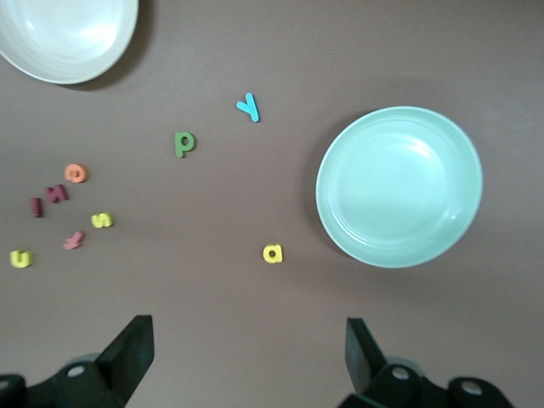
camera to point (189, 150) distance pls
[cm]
About 42.7 cm

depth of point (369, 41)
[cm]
About 39.2 cm

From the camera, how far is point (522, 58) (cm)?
About 38.4 cm

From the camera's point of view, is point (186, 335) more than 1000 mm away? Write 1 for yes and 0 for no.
0

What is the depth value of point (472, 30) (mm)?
About 382 mm

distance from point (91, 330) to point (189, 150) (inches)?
About 12.7 in

